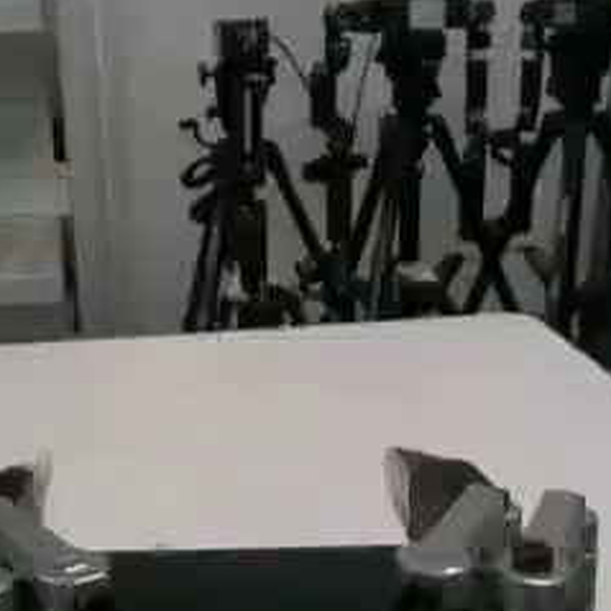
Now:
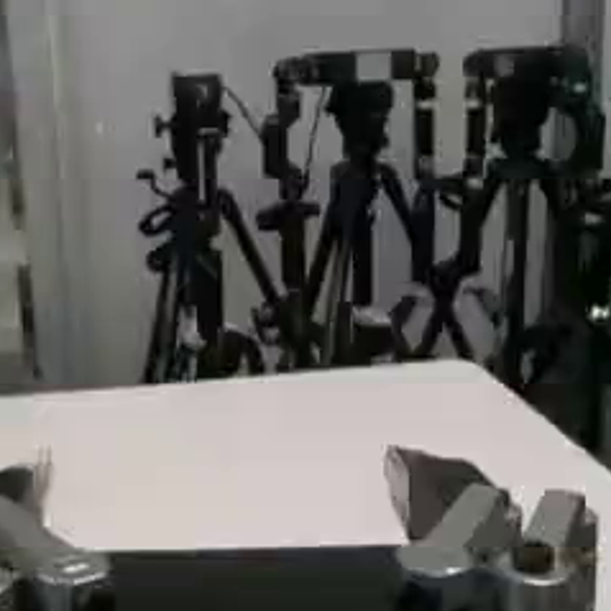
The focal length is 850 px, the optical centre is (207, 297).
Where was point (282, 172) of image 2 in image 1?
[329, 123]
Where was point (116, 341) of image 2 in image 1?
[157, 292]
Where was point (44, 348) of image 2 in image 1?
[85, 299]
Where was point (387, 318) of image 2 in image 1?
[432, 275]
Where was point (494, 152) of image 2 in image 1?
[550, 104]
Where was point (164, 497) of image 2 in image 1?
[212, 449]
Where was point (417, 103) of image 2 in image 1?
[471, 53]
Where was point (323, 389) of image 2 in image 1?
[364, 349]
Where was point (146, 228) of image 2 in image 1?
[188, 180]
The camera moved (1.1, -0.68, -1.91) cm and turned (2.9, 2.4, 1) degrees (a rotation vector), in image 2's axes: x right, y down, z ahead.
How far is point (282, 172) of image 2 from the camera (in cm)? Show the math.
In image 1: (329, 123)
Lens distortion: small
With the camera's turn undone = (329, 123) rotated by (-2.9, -2.4, -1) degrees = (289, 166)
Disparity in x = 289 - 282 = 7 px, too small to triangulate
Estimated depth ≈ 129.6 cm
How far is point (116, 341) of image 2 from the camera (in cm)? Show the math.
In image 1: (157, 292)
Lens distortion: small
With the camera's turn undone = (157, 292) rotated by (-2.9, -2.4, -1) degrees = (121, 336)
Disparity in x = 121 - 116 = 5 px, too small to triangulate
Estimated depth ≈ 174.6 cm
